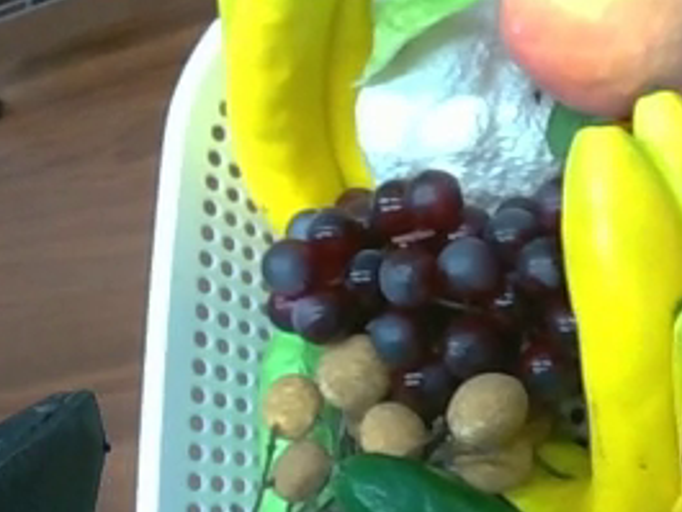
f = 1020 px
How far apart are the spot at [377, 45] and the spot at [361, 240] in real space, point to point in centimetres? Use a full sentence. The spot at [377, 45] and the spot at [361, 240] sit about 6.7 cm from each other.
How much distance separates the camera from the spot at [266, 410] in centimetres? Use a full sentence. The depth of the spot at [266, 410] is 36.9 cm.
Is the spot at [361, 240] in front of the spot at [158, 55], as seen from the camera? yes
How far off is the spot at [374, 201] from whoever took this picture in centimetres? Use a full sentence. Along the camera's viewing axis, the spot at [374, 201] is 35.8 cm out.
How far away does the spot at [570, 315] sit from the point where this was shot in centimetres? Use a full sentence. Measured from the camera, the spot at [570, 315] is 31.3 cm away.
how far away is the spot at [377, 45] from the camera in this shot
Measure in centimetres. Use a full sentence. The distance between the lens and the spot at [377, 45] is 34.4 cm.
